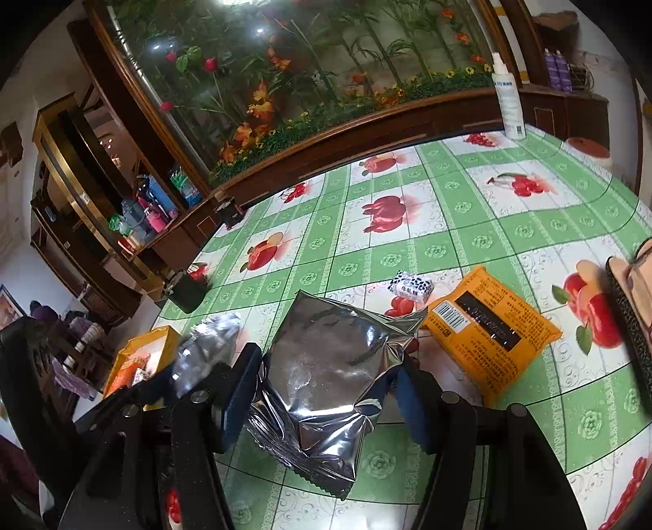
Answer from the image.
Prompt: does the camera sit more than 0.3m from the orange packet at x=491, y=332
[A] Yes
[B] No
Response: B

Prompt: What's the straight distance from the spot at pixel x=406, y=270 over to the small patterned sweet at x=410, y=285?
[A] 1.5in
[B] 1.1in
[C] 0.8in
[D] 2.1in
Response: A

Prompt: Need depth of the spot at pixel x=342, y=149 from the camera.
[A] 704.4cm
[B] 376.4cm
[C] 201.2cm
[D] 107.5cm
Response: D

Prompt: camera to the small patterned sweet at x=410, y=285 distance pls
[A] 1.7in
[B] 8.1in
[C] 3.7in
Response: B

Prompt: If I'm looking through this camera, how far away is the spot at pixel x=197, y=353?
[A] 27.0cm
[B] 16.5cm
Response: B

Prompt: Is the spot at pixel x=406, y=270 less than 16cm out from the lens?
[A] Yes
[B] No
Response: B

